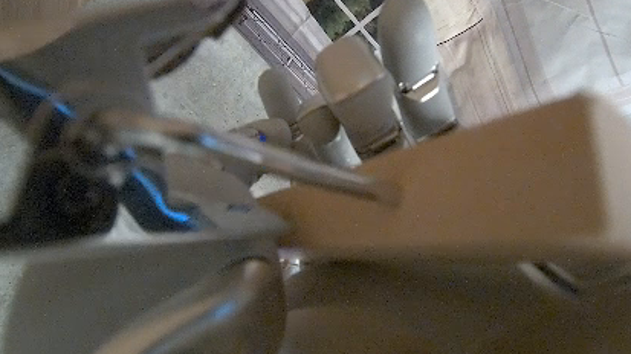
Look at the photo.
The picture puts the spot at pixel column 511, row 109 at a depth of 0.539 meters.
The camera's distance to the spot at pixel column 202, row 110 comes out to 0.840 meters.
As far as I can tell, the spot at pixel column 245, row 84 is 0.920 meters from the camera.
